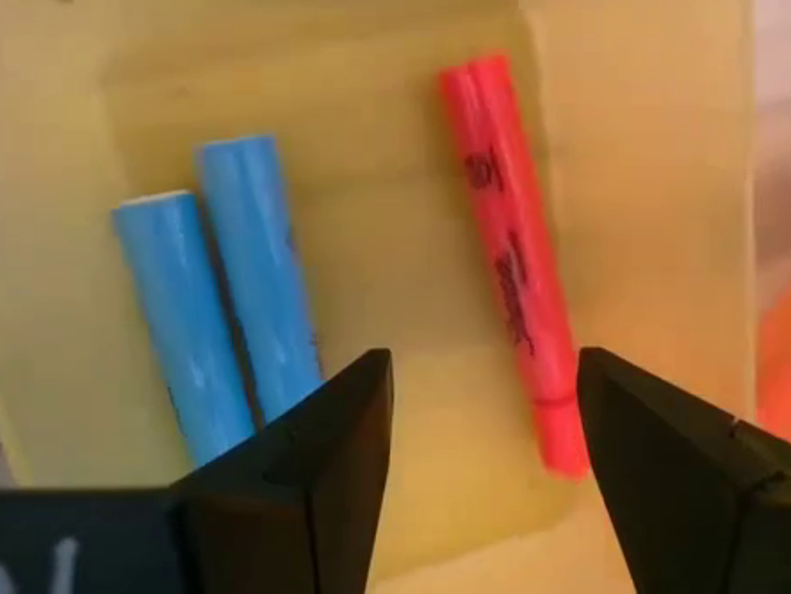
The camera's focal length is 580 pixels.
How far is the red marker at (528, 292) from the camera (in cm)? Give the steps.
True span ≈ 11.8 cm
Edge pixels: (470, 61), (577, 481)
Span in the image = √((577 − 470)² + (481 − 61)²) = 433 px
Distance from the camera = focal length × true span ÷ span in the image = 580 × 11.8 ÷ 433 = 15.8 cm
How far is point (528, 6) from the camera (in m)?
0.145
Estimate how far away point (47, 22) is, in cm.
12.2
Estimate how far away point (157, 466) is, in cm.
14.9
